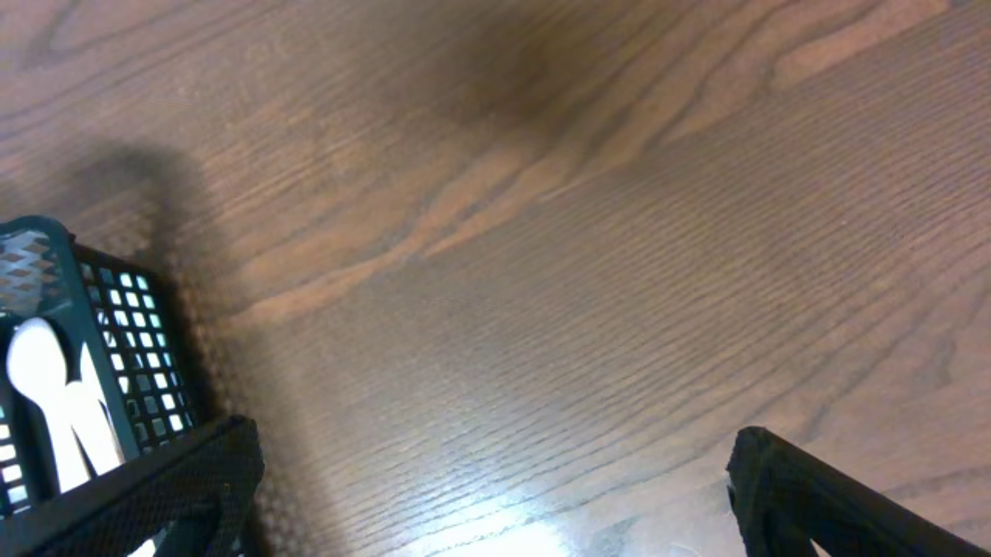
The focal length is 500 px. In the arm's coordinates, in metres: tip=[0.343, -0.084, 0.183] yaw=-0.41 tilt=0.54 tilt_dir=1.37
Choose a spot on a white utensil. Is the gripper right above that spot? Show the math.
White utensil: pixel (36, 361)
Spot straight below the gripper: (533, 369)
Offset right in the image ≈ -0.304 m
Offset up in the image ≈ 0.001 m
Image right, in the arm's axes = (cos(yaw), sin(yaw)) = (cos(-0.41), sin(-0.41)) = (0.917, -0.399)
Image up, in the arm's axes = (-sin(yaw), cos(yaw)) = (0.399, 0.917)
Move = offset right × image right + offset up × image up = -0.304 × (0.917, -0.399) + 0.001 × (0.399, 0.917) = (-0.278, 0.122) m
Target = tip + move = (0.343, -0.084) + (-0.278, 0.122) = (0.065, 0.038) m
Distance to move = √((-0.278)² + 0.122²) = 0.304 m
Lined up (within 0.02 m)? 0.304 ≥ 0.02, so no
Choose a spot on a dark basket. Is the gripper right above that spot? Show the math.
Dark basket: pixel (70, 285)
Spot straight below the gripper: (533, 369)
Offset right in the image ≈ -0.215 m
Offset up in the image ≈ 0.043 m
Image right, in the arm's axes = (cos(yaw), sin(yaw)) = (cos(-0.41), sin(-0.41)) = (0.917, -0.399)
Image up, in the arm's axes = (-sin(yaw), cos(yaw)) = (0.399, 0.917)
Move = offset right × image right + offset up × image up = -0.215 × (0.917, -0.399) + 0.043 × (0.399, 0.917) = (-0.180, 0.125) m
Target = tip + move = (0.343, -0.084) + (-0.180, 0.125) = (0.163, 0.041) m
Distance to move = √((-0.180)² + 0.125²) = 0.219 m
Lined up (within 0.02 m)? 0.219 ≥ 0.02, so no
